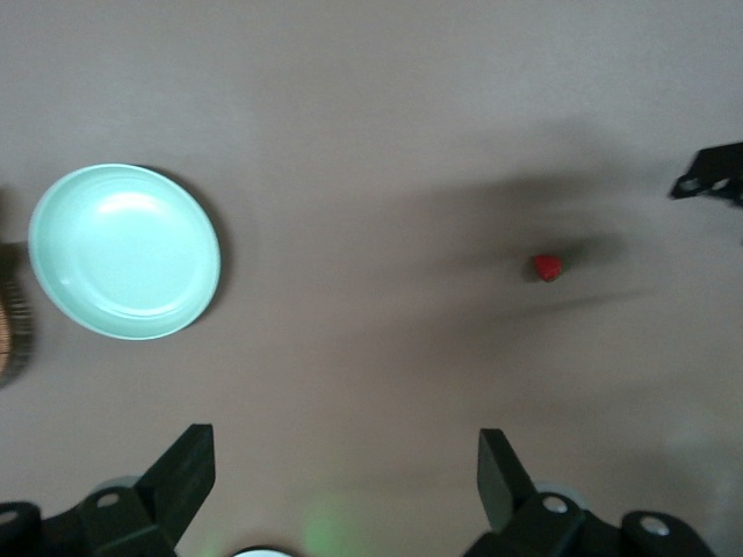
(1) More than 300 mm wide: is that true of the mint-green plate?
[A] Yes
[B] No
Solution: B
(2) In this picture, how far from the camera is the mint-green plate?
[A] 512 mm
[B] 321 mm
Solution: A
